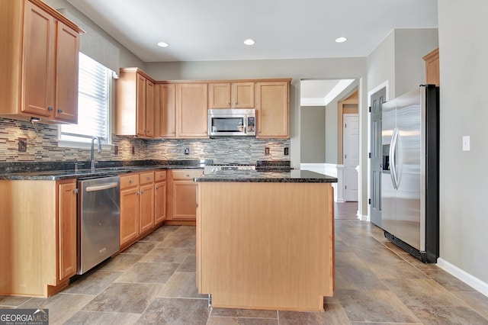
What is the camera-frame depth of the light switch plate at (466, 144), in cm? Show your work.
Edges: (466, 135), (466, 151)
Real size parallel to the image plane: about 13.2 cm
Apparent size = 151 - 135 = 16 px
Focal length: about 240 px
Distance from the camera = focal length * real size / apparent size = 240 * 13.2 / 16 = 198.0 cm
